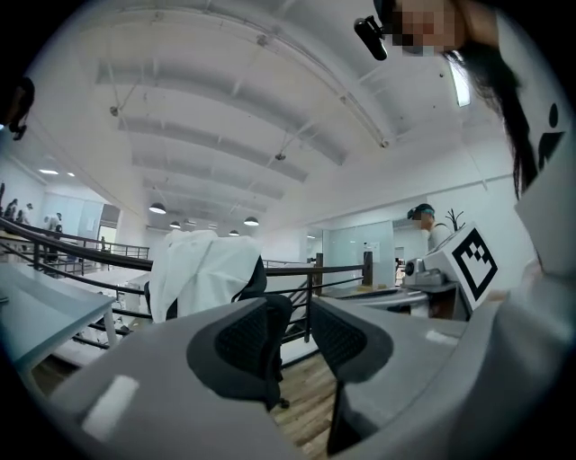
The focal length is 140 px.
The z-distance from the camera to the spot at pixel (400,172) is 7.2 feet.
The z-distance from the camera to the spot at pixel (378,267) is 13.2 feet.
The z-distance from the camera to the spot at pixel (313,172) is 13.6 feet.
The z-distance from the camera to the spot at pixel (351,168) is 10.3 feet.
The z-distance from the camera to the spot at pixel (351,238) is 16.3 feet.
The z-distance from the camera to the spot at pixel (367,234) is 14.7 feet.
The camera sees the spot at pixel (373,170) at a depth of 8.8 feet.
